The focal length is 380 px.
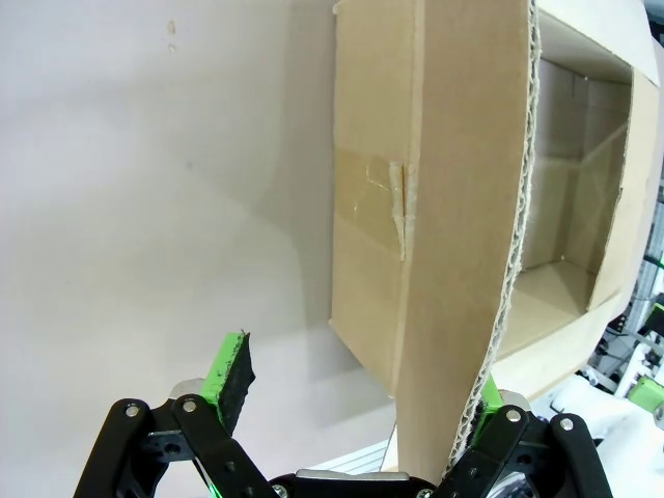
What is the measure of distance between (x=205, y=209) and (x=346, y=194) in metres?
0.094

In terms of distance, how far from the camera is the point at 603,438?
0.522 m

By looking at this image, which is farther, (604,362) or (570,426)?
(604,362)

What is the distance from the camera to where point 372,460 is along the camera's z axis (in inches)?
16.83

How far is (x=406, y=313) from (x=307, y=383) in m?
0.189

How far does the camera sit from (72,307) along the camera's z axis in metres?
0.219

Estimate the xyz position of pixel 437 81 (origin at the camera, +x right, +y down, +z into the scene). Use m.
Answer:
(0.038, -0.062, 0.123)

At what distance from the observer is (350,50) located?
207 mm

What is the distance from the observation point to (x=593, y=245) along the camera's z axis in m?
0.393

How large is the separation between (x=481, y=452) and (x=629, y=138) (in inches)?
12.37

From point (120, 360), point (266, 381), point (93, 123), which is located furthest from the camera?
point (266, 381)

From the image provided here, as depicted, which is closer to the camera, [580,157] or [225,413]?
[225,413]

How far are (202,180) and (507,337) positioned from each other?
0.876 ft

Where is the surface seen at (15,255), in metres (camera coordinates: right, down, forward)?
(-0.213, 0.001, 0.189)

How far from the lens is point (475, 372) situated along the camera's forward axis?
4.31 inches

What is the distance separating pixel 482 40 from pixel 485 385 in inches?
4.24

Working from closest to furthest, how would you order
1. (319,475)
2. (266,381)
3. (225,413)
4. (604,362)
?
(319,475)
(225,413)
(266,381)
(604,362)

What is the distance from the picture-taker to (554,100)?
13.31 inches

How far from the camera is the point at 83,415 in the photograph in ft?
0.807

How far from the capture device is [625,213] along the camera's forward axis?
0.918 feet

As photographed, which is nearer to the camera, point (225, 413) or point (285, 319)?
point (225, 413)

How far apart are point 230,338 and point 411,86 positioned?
123 mm

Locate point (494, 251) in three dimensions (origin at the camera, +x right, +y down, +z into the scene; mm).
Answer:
(47, -1, 103)
